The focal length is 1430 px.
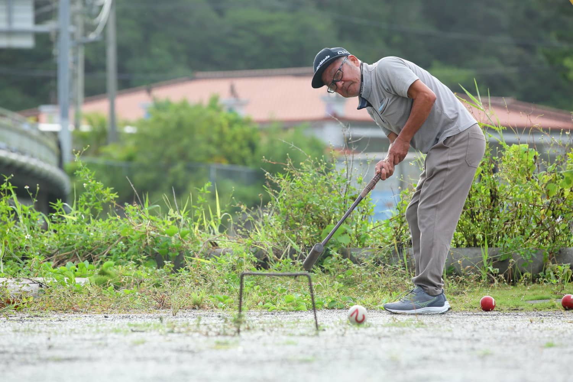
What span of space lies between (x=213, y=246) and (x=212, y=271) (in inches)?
65.1

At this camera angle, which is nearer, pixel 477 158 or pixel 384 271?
pixel 477 158

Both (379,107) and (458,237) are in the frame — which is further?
(458,237)

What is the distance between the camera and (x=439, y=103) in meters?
8.70

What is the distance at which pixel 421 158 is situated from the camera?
11.5m

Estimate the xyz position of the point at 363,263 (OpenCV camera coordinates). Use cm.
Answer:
(59, 55, 1090)

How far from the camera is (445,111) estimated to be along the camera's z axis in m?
8.70

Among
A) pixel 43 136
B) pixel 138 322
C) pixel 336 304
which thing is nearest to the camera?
pixel 138 322

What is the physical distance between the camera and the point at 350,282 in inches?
423

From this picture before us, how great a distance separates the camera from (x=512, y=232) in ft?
37.1

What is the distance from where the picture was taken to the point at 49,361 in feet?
17.6

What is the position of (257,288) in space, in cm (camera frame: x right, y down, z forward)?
(-20, 69, 1015)

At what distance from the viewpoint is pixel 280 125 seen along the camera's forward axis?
212 feet

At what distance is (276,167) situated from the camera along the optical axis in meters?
48.7

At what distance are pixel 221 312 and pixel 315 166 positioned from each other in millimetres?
3671

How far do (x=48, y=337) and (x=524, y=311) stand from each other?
11.4ft

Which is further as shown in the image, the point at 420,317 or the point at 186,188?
the point at 186,188

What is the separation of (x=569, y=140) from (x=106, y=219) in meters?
4.13

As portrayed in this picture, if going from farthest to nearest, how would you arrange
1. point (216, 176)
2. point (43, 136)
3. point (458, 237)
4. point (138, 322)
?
point (216, 176) → point (43, 136) → point (458, 237) → point (138, 322)

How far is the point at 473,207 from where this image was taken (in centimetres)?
1116

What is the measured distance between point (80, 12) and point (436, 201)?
169 ft

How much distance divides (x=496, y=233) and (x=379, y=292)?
1.60m

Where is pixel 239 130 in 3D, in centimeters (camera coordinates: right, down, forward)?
(-191, -246, 5847)
